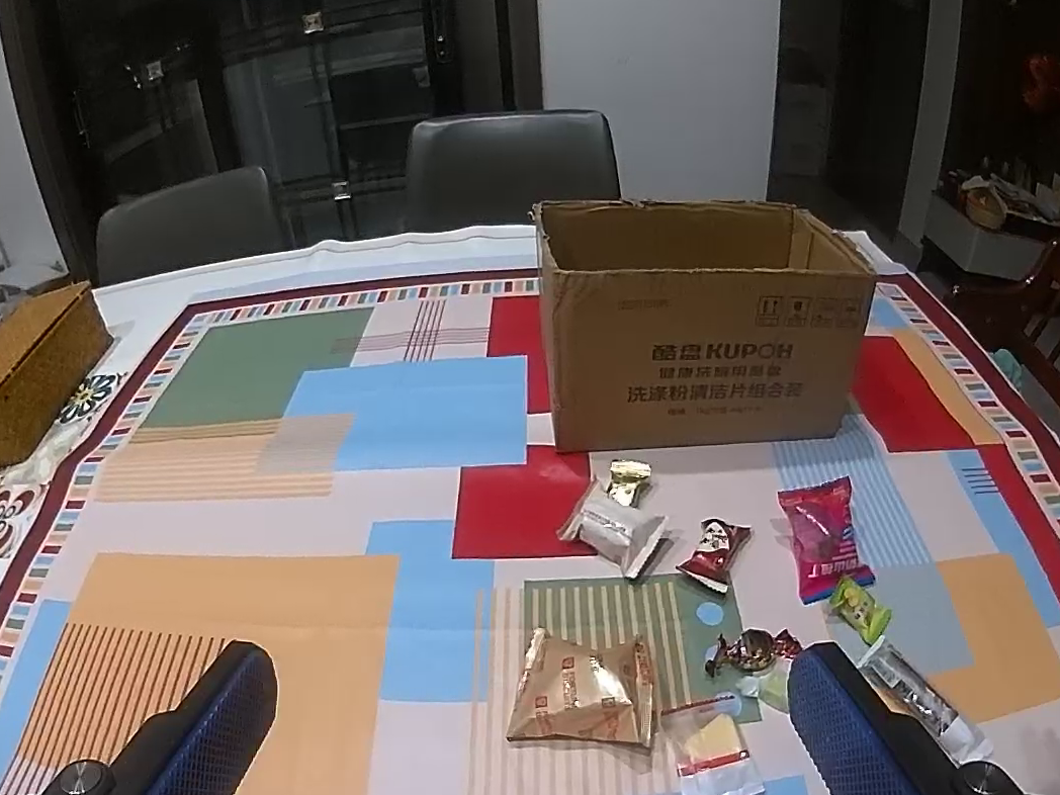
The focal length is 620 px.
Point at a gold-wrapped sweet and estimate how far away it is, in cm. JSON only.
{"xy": [581, 693], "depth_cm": 30.3}
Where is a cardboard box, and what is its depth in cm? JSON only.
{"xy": [693, 323], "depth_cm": 39.4}
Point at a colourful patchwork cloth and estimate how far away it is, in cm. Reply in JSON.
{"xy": [334, 478], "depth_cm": 47.3}
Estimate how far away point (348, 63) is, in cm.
134.8
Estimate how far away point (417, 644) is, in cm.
36.4
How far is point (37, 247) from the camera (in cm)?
150.6
